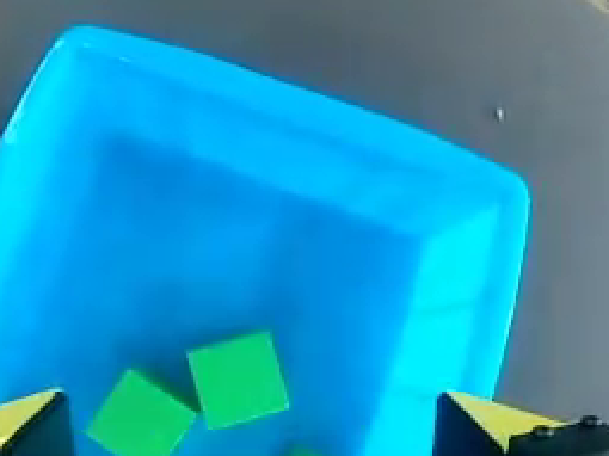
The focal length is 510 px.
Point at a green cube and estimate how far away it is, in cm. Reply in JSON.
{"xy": [237, 371], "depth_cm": 16.4}
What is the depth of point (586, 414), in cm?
20.9
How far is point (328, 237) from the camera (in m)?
0.21
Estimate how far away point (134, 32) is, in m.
0.23
